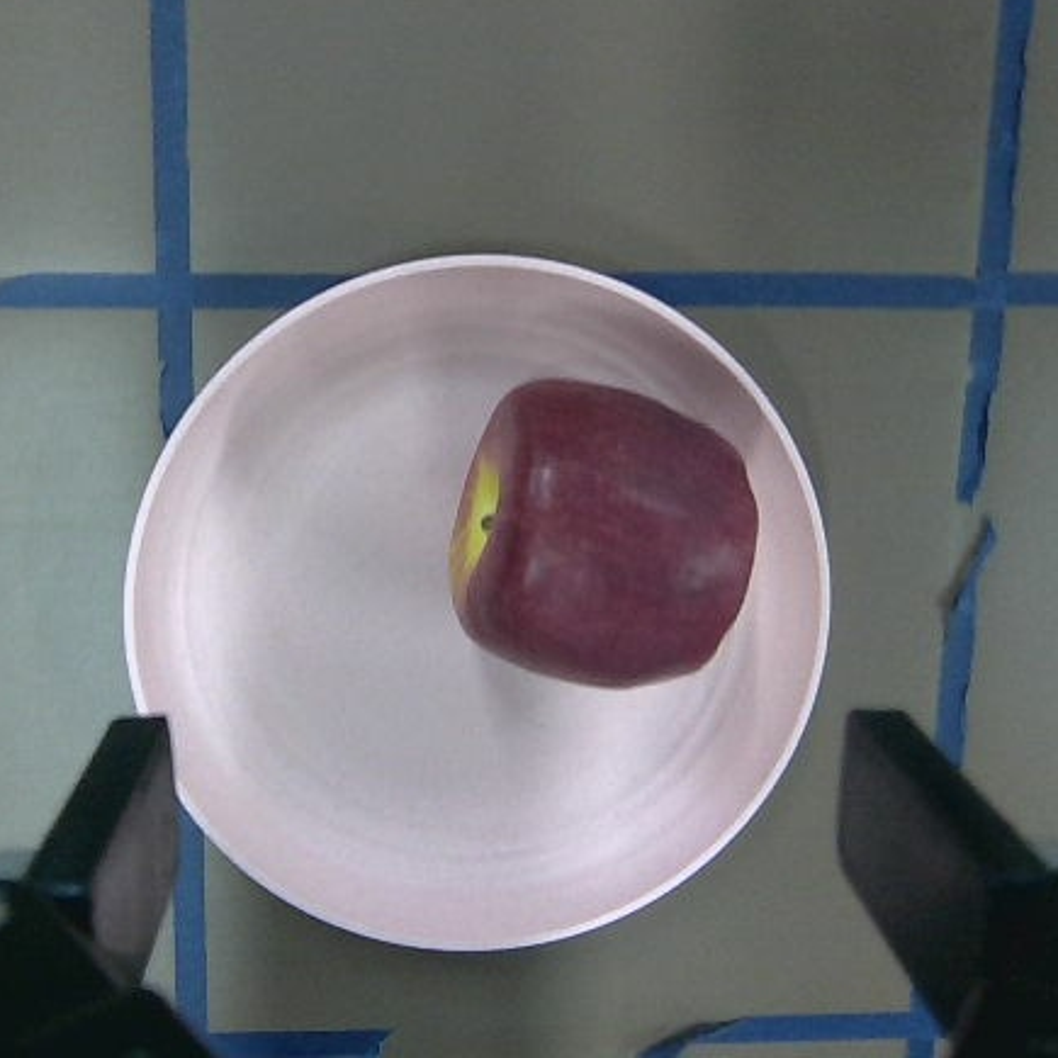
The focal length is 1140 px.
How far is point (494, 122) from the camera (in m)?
0.32
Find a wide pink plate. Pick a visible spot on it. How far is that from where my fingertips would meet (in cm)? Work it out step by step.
Where the fingertips would meet: pixel (505, 745), depth ≈ 15.9 cm
Wide pink plate: pixel (434, 796), depth ≈ 34.6 cm
Ahead = object depth − fingertip depth = 34.6 − 15.9 = 18.7 cm
Right of the fingertips ≈ -0.8 cm
Down from the fingertips ≈ 6.1 cm
Straight-line distance = √(ahead² + right² + down²) = √(18.7² + (-0.8)² + 6.1²) = 19.7 cm
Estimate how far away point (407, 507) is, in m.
0.33
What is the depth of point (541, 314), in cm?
31.3
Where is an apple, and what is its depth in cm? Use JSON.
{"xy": [601, 558], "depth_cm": 25.9}
